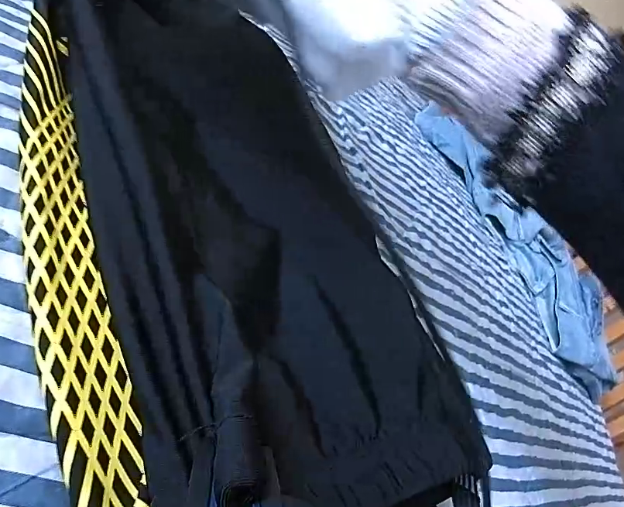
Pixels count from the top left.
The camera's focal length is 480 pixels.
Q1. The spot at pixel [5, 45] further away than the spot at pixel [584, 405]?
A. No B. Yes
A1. A.

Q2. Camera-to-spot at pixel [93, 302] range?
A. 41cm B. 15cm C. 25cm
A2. B.

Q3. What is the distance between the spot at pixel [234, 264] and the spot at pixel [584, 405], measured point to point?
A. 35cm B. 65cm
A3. B.

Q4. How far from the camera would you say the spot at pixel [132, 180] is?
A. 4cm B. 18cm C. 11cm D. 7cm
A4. B.

